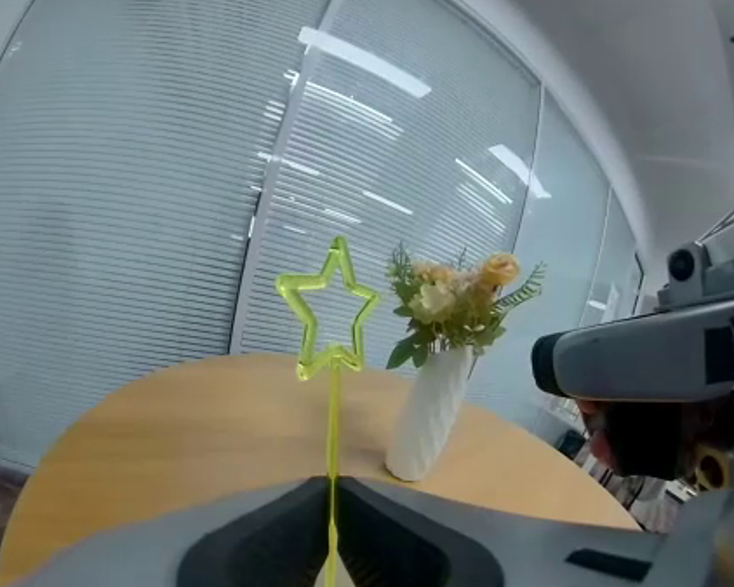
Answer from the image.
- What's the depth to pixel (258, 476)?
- Pixel (258, 476) has a depth from the camera of 234 mm.
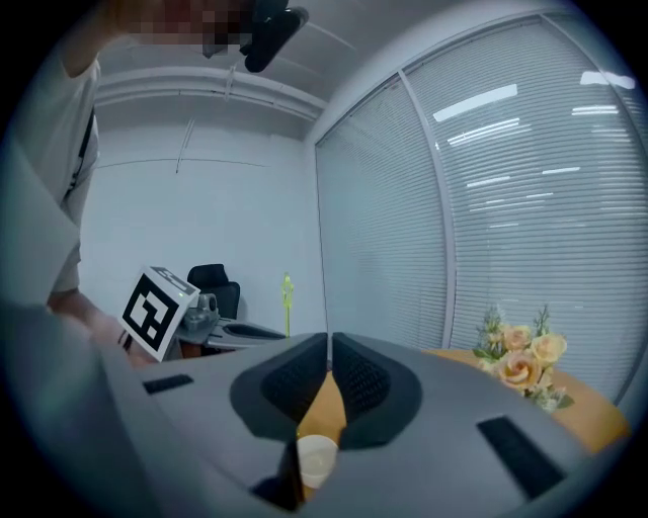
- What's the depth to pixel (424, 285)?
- Pixel (424, 285) has a depth from the camera of 706 mm.
